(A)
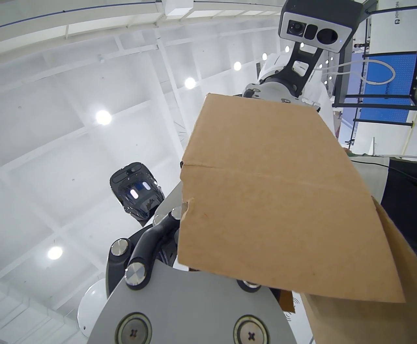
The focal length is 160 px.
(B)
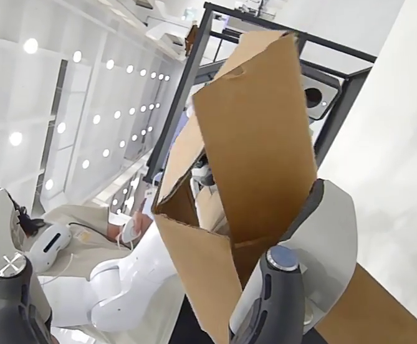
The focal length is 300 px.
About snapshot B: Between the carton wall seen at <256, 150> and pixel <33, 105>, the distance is 489 centimetres.
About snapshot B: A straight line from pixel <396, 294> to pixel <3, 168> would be 480 centimetres long.
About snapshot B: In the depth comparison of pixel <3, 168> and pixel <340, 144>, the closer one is pixel <340, 144>.
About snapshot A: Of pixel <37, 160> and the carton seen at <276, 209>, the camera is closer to the carton seen at <276, 209>.
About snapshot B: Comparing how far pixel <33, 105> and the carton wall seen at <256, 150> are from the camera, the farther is pixel <33, 105>.
